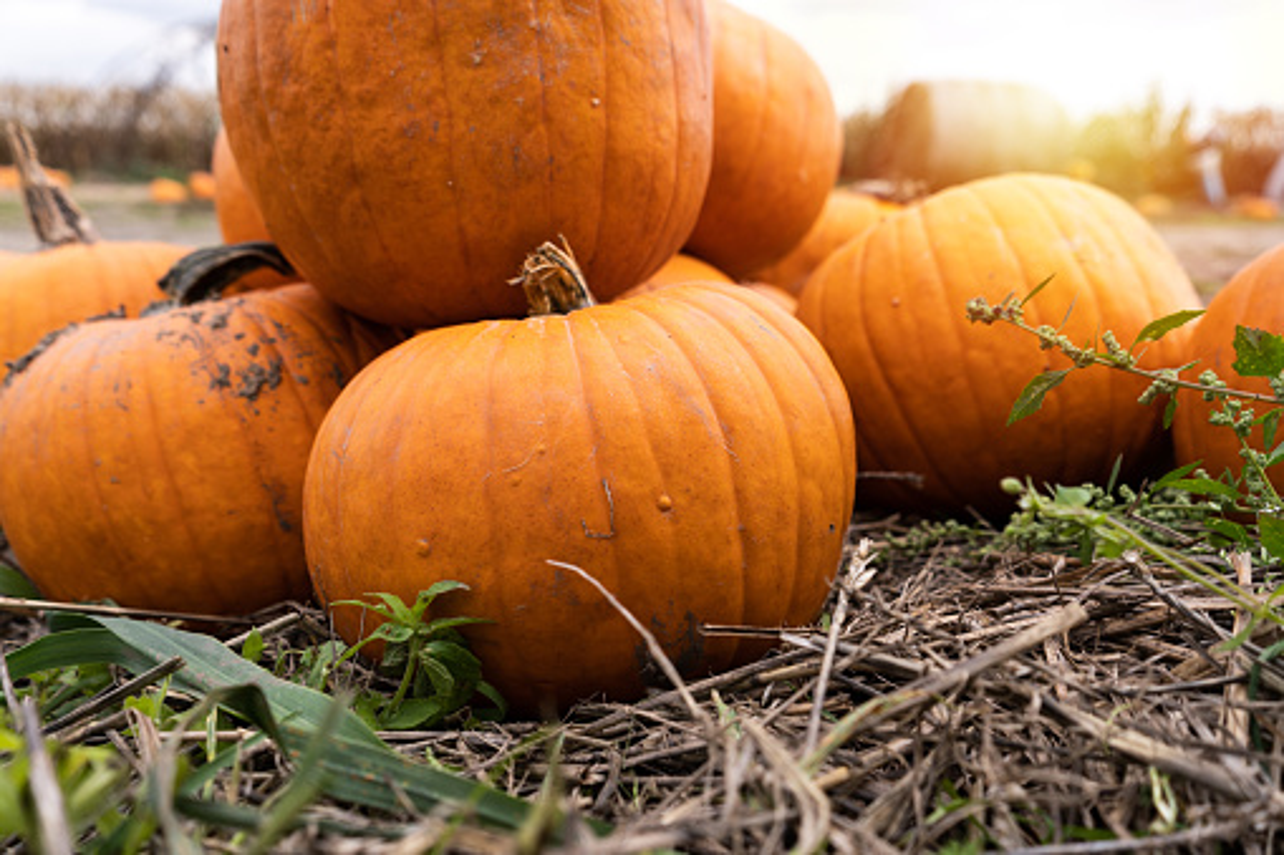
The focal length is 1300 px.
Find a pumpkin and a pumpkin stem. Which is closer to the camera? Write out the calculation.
Pumpkin: pixel (591, 485), depth ≈ 66.9 cm
Pumpkin stem: pixel (220, 271), depth ≈ 93.1 cm
Depths: 66.9 < 93.1
Answer: pumpkin
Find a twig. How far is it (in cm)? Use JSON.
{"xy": [942, 682], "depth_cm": 55.3}
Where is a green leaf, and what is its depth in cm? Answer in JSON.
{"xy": [1166, 326], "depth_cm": 64.1}
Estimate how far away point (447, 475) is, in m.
0.678
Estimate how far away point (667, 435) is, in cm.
68.2
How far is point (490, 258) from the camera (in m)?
0.790
